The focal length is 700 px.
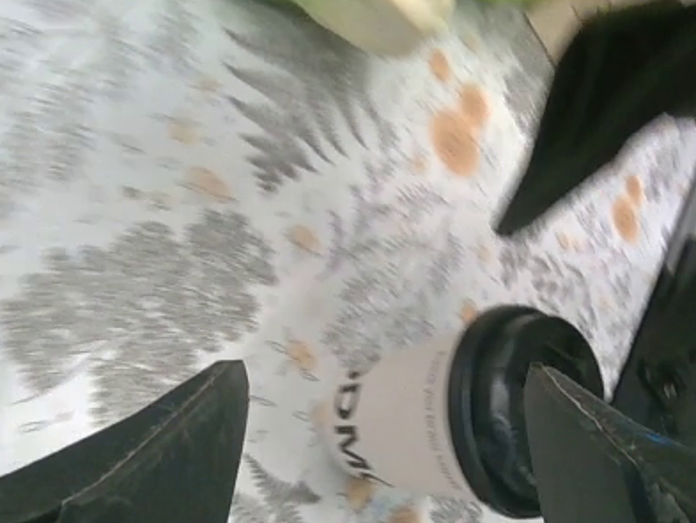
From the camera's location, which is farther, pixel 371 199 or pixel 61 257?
pixel 371 199

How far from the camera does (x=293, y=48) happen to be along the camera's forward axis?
395 millimetres

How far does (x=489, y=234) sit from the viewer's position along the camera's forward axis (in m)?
0.47

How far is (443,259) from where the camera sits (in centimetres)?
43.8

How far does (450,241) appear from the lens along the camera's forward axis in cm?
44.7

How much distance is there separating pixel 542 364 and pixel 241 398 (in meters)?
0.16

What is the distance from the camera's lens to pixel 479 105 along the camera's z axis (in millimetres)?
497

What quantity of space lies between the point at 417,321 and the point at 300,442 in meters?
0.11

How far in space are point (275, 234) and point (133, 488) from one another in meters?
0.28

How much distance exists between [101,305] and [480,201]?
0.887 feet

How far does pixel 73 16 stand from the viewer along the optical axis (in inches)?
12.52

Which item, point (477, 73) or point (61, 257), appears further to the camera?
point (477, 73)

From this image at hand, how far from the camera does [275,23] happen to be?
0.39 meters

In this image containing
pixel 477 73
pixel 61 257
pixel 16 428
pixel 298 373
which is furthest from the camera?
pixel 477 73

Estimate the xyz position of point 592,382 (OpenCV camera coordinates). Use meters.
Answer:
(0.105, 0.052, 0.291)

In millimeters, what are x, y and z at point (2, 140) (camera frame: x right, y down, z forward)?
(-137, -48, 287)

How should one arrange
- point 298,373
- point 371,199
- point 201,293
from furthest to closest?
point 371,199 → point 298,373 → point 201,293

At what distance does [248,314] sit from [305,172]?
89 millimetres

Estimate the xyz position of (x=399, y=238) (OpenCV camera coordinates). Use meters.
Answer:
(0.031, -0.013, 0.417)

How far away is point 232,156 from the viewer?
35.5cm

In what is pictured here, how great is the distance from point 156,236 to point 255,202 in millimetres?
58

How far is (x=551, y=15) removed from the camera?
1.806ft

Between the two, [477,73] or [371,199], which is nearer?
[371,199]
